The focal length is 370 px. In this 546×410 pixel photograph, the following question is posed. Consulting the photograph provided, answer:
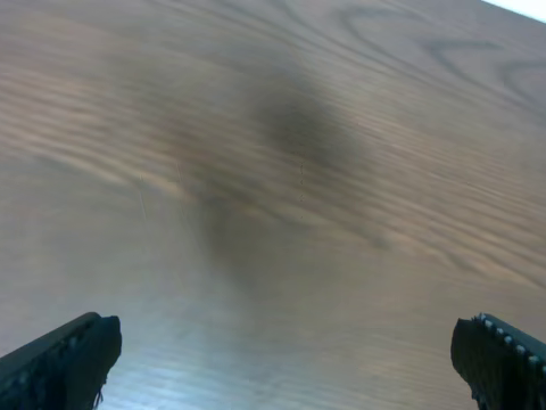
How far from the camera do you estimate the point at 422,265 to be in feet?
1.120

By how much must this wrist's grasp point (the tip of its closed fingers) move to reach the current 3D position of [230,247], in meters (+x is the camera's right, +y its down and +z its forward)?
(-0.039, 0.003, 0.225)

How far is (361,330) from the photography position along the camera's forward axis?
1.039 feet

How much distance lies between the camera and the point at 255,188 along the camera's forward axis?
1.110 feet

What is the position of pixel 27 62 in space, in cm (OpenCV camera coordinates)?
(-22.1, -12.9, 34.0)

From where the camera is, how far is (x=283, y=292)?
12.46 inches

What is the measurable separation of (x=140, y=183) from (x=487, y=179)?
1.132 feet

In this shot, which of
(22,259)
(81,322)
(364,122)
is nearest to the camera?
(81,322)

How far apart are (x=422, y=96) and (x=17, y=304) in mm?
421

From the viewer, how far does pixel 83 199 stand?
314 millimetres

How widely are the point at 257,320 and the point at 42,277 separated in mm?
172

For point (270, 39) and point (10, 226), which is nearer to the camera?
point (10, 226)

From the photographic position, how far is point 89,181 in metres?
0.319

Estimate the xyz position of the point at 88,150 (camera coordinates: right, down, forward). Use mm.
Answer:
(-160, -47, 326)

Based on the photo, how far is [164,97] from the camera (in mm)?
350

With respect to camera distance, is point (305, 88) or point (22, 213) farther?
point (305, 88)

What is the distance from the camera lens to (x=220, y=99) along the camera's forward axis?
1.175 feet

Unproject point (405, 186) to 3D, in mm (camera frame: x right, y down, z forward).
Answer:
(132, -19, 362)

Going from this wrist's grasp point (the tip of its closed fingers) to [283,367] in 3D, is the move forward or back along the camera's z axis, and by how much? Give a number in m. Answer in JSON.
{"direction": "forward", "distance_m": 0.205}

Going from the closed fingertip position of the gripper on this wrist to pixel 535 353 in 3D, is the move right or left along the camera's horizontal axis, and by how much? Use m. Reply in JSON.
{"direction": "right", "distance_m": 0.049}

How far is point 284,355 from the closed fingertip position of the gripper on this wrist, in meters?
0.226

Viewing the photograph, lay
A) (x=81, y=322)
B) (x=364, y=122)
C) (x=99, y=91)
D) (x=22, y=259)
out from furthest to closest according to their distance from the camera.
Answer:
(x=364, y=122), (x=99, y=91), (x=22, y=259), (x=81, y=322)

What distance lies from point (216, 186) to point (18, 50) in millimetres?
218

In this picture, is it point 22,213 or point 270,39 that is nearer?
point 22,213

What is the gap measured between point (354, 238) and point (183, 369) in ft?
0.594

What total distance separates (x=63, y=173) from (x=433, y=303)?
0.346 m

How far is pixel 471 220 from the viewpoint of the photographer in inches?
14.28
